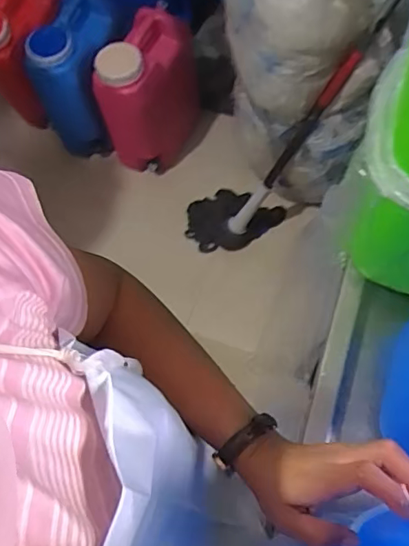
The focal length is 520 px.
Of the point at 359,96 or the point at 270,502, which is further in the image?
the point at 359,96

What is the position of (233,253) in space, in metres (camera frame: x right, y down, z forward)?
(0.087, -0.057, 1.543)

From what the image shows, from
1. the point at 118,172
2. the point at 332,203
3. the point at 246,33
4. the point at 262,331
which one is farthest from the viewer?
the point at 118,172

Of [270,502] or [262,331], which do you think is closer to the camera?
[270,502]

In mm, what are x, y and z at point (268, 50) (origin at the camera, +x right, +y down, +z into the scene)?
(133, -459, 1097)

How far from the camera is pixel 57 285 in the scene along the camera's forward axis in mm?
332

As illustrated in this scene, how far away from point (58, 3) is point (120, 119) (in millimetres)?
339

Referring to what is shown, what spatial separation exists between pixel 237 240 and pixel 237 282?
4.84 inches

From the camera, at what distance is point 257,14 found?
1047 mm

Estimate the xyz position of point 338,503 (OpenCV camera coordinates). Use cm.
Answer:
(9.5, 16.3, 35.5)

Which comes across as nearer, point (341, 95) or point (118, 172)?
point (341, 95)

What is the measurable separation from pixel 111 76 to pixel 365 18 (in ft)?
1.901

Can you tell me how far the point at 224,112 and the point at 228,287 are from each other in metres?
0.583

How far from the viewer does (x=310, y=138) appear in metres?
1.245

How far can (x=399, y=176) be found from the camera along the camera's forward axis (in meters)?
0.413

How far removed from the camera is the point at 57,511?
0.234m

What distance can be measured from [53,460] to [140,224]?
138.2 cm

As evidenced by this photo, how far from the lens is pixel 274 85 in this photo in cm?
116.5

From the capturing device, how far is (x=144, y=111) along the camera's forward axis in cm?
133.4

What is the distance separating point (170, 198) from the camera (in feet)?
5.355

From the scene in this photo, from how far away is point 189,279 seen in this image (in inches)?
61.02

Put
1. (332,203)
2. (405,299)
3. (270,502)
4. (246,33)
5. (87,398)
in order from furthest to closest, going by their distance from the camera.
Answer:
(246,33), (332,203), (405,299), (270,502), (87,398)

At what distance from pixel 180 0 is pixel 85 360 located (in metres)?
1.611
